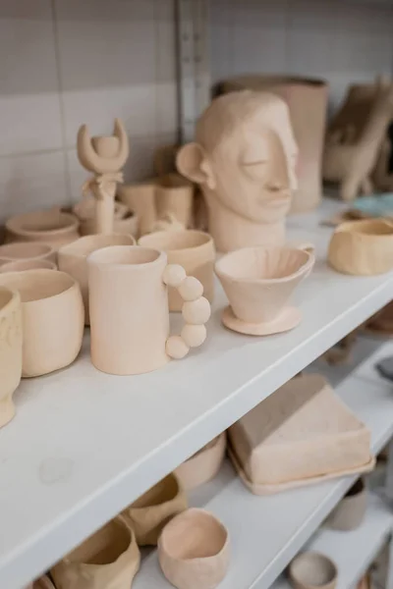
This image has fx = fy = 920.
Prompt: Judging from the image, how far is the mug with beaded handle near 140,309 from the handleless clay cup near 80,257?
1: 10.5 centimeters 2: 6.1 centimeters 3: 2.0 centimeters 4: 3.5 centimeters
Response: 1

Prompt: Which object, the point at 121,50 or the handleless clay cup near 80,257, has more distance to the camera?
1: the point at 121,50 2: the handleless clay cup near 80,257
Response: 1

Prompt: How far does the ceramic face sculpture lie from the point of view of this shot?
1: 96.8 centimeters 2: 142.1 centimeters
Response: 1

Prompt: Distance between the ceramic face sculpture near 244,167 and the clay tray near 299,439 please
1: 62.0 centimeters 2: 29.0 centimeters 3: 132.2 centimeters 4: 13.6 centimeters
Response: 2

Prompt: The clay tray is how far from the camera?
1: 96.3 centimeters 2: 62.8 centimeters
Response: 1

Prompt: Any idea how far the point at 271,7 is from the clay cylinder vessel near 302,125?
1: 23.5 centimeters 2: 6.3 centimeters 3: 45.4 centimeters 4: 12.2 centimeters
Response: 1

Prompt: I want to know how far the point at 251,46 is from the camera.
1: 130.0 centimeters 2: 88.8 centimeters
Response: 1

